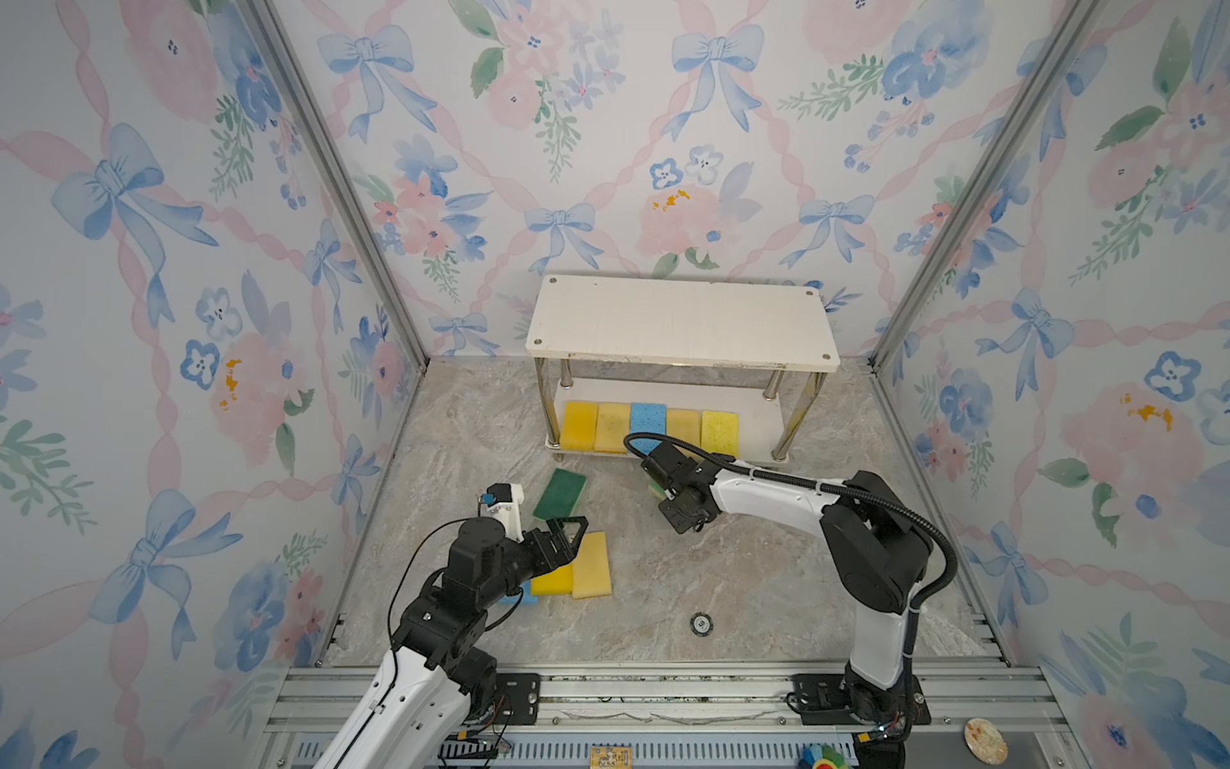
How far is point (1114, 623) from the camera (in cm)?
66.1
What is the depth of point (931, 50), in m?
0.76
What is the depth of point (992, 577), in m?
0.89
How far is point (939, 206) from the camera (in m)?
0.95
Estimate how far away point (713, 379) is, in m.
1.19
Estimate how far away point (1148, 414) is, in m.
0.62
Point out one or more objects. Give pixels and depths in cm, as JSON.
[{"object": "bright yellow sponge", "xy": [577, 426], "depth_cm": 98.1}, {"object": "dark green scouring sponge", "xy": [564, 488], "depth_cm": 98.0}, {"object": "aluminium base rail", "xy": [673, 716], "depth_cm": 74.4}, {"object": "poker chip", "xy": [700, 625], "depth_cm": 83.0}]
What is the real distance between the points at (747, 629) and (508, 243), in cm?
88.4
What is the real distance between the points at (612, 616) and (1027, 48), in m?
1.15
